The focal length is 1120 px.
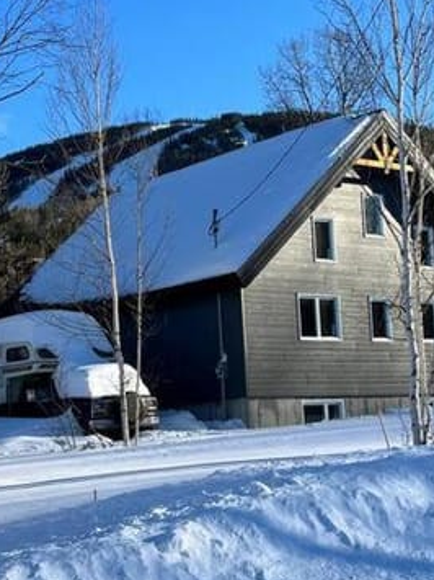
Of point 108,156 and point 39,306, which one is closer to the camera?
point 108,156

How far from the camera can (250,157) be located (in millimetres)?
34150

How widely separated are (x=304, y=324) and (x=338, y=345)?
1.14 metres

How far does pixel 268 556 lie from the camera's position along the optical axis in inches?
306

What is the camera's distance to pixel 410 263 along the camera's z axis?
16.9 metres

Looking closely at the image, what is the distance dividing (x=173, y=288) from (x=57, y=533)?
20.5m

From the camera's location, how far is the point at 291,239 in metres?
29.6

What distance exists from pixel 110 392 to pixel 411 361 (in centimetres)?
1129

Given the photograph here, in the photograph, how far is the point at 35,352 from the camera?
27.5 meters

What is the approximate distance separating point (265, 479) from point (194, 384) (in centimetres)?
2001

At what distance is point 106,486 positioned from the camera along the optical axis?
1255cm

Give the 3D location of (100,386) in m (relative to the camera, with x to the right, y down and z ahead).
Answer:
(-2.68, 2.21, 25.87)

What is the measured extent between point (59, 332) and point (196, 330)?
148 inches

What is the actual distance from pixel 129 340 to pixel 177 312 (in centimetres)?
199

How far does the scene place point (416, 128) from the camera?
1740cm

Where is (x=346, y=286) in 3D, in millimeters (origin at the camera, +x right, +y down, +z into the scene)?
(3554, -89, 30745)

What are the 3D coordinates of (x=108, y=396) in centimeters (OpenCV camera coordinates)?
(-249, 243, 2584)

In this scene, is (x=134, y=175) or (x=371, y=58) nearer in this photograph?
(x=371, y=58)

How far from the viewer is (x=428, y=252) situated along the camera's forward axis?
31.1 metres

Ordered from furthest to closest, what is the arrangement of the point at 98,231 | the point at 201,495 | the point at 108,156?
the point at 98,231 → the point at 108,156 → the point at 201,495

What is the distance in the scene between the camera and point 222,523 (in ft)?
26.3

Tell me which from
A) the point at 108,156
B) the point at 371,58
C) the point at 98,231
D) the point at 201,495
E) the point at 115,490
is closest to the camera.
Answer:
the point at 201,495
